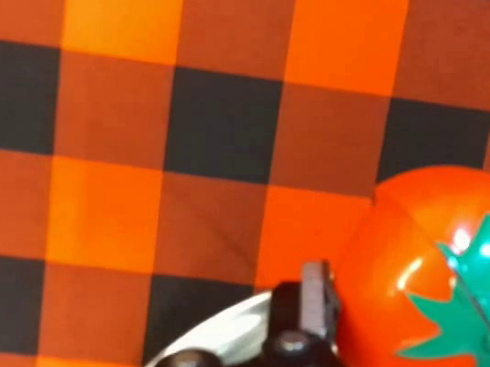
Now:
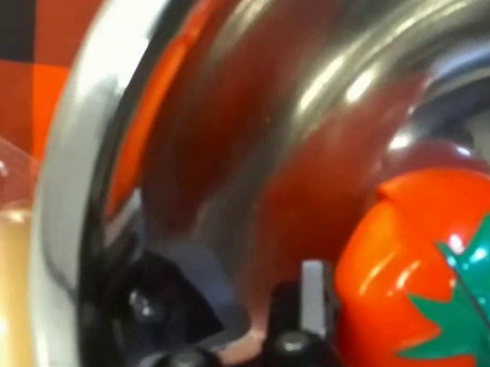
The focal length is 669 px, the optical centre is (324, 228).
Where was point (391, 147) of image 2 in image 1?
out of view
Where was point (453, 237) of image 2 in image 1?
moved
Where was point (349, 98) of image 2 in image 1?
out of view
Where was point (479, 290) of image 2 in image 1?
moved
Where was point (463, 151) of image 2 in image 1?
out of view
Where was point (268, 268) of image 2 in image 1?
out of view
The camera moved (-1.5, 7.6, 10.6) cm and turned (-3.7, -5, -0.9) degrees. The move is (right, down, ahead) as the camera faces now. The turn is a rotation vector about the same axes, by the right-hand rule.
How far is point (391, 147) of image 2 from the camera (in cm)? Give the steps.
Same point in image 1: out of view, so can't triangulate
Depth: about 17.4 cm
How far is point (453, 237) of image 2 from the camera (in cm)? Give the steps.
Same point in image 1: it moved, so can't triangulate
Depth: about 13.7 cm
